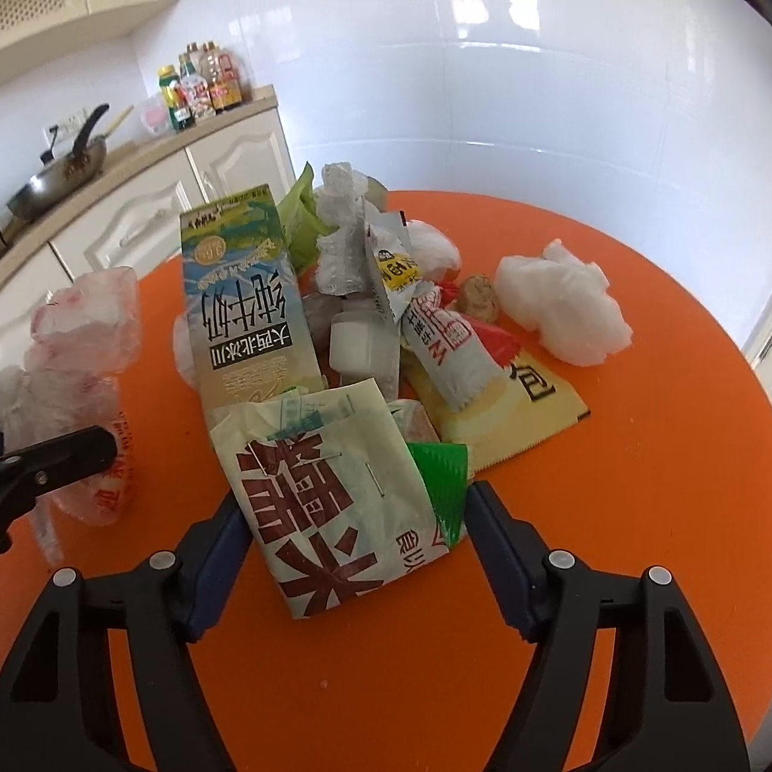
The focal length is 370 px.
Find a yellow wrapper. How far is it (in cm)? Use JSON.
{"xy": [527, 405], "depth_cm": 14.7}
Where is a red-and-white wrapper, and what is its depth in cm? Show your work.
Position in the image: (335, 505)
Edges: (248, 523), (407, 450)
Size in the image = sqrt((407 - 248)^2 + (523 - 450)^2) = 175 px
True size ≈ 5.1 cm
Depth = focal length * true size / size in the image = 370 * 5.1 / 175 = 10.8 cm
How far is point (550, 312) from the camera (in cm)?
15.6
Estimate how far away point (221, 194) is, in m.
0.85
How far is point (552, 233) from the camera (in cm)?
25.2
